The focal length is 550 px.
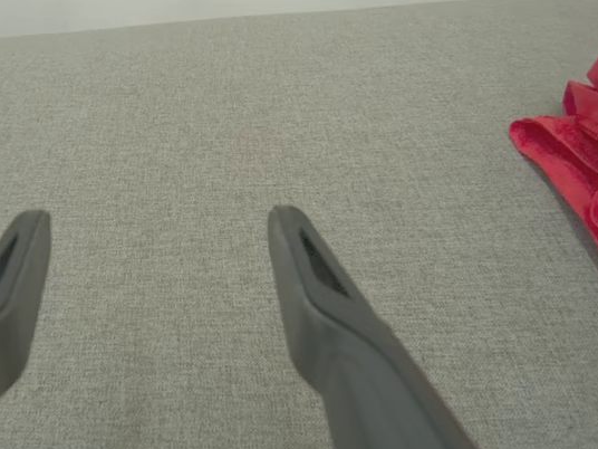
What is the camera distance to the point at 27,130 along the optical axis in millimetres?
285

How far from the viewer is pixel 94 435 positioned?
172 millimetres

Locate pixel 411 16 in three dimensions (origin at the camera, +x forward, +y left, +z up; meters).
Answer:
(0.438, -0.083, 0.159)

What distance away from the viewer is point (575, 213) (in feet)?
0.838

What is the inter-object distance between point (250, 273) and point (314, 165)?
7.3cm

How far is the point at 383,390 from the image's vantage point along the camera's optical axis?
78mm

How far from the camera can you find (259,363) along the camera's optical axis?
194mm

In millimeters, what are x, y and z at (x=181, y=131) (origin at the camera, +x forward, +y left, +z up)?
(287, 62, 50)

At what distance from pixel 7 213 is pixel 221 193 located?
0.101 meters

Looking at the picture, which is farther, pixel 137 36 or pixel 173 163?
pixel 137 36

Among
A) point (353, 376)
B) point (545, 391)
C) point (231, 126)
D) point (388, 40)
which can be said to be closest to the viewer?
point (353, 376)

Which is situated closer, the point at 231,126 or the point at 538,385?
the point at 538,385

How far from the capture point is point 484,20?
427 millimetres

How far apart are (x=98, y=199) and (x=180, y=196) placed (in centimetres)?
3.9

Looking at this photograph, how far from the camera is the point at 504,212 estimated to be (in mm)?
254

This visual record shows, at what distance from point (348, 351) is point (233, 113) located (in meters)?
0.238

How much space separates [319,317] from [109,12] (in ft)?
1.962

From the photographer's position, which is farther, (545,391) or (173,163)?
(173,163)

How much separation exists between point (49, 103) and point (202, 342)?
0.647 ft

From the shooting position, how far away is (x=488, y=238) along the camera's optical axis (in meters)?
0.243

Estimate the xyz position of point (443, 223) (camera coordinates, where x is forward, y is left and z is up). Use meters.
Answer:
(0.247, -0.059, 0.001)

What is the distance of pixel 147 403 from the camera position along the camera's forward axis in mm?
181

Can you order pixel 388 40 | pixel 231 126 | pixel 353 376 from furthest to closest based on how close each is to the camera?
pixel 388 40, pixel 231 126, pixel 353 376
